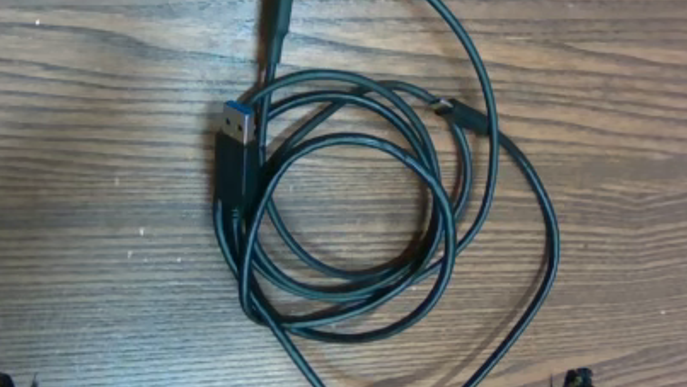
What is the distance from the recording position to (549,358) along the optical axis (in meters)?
0.306

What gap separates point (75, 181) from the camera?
0.686 ft

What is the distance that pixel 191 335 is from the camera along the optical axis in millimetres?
237

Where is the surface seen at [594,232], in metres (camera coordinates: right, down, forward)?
(0.129, 0.021, 0.298)

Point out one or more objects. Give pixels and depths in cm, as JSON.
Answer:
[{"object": "tangled coil", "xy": [236, 183], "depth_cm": 20.4}]

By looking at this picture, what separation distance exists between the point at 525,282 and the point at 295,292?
0.406 ft

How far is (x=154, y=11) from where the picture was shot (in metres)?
0.207

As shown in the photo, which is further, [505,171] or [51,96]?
[505,171]

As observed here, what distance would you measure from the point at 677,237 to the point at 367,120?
0.641 feet

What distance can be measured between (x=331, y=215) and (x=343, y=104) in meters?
0.049

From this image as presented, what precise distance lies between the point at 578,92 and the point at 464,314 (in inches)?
4.76

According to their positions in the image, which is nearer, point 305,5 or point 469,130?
point 305,5

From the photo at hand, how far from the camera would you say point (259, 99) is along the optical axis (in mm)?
217

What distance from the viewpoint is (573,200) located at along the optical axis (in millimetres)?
289

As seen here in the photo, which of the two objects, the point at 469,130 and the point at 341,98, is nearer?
the point at 341,98

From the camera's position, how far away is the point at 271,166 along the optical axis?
0.757 feet

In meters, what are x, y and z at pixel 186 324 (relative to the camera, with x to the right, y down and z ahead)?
(-0.069, 0.057, 0.235)

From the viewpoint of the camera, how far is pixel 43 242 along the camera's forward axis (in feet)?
0.686
